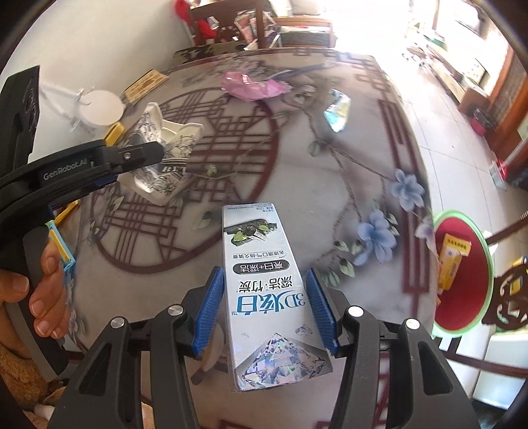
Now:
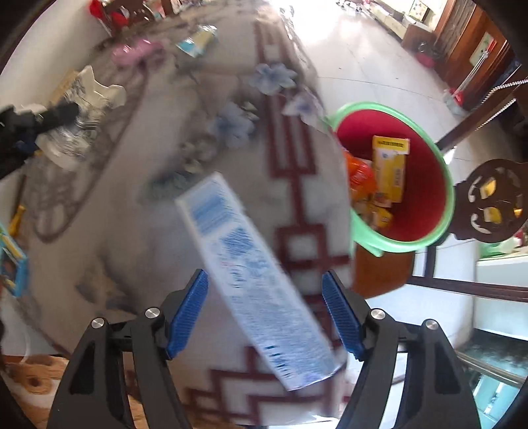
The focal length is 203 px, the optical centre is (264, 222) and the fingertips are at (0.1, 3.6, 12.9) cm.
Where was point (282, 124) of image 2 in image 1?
[414, 244]
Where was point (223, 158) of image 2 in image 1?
[370, 265]
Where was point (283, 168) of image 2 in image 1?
[411, 286]
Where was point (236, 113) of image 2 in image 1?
[384, 225]
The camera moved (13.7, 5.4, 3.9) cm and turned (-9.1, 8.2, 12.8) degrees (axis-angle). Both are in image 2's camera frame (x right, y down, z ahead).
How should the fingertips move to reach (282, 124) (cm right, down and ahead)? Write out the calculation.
In image 1: (414, 244)
Lens distortion: too large to triangulate
Depth: about 18.6 cm
Right of the camera: about 1.8 cm
Down from the camera: about -9.8 cm
From the fingertips = (right, down, depth) - fingertips = (1.8, -9.8, 18.6) - (0.1, 3.6, 12.9) = (1.7, -13.4, 5.7) cm
Between the fingers? no
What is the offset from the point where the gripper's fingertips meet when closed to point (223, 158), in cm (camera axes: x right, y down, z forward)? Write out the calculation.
In image 1: (370, 265)
Lens distortion: too large to triangulate
Depth: about 18.5 cm
Right of the camera: about -3.9 cm
Down from the camera: about -6.1 cm
From the fingertips = (right, down, depth) - fingertips = (-3.9, -6.1, 18.5) - (0.1, 3.6, 12.9) = (-4.0, -9.7, 5.6) cm
Between the fingers? no
